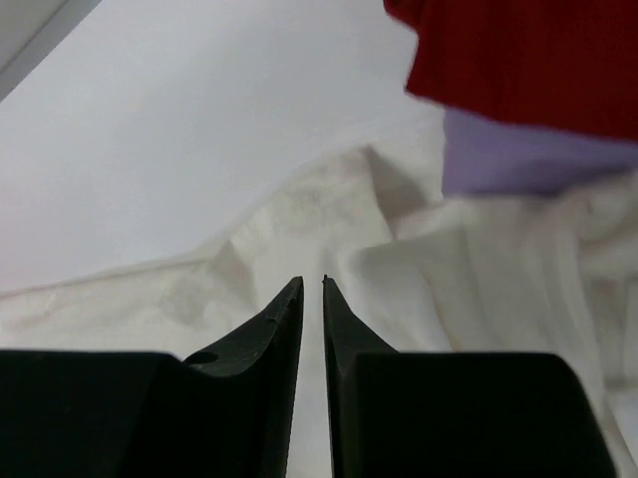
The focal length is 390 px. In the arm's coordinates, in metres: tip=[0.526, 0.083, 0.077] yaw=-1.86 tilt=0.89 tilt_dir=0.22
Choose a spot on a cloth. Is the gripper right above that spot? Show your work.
Cloth: pixel (457, 274)
Where the gripper would land: (368, 264)
Gap right in the picture: about 0.042 m
Gap up in the picture: about 0.000 m
Picture right, in the arm's axes = (cos(yaw), sin(yaw)) = (cos(-1.86), sin(-1.86)) = (-0.285, -0.958)
Picture up, in the arm's axes = (-sin(yaw), cos(yaw)) = (0.958, -0.285)
Move = gap right * picture right + gap up * picture up = 0.042 * (-0.285, -0.958) + 0.000 * (0.958, -0.285) = (-0.012, -0.040) m
Target = tip + move = (0.526, 0.083) + (-0.012, -0.040) = (0.514, 0.043) m
Distance to move = sqrt((-0.012)^2 + (-0.040)^2) = 0.042 m
Lined up (within 0.02 m)? 0.042 >= 0.02, so no
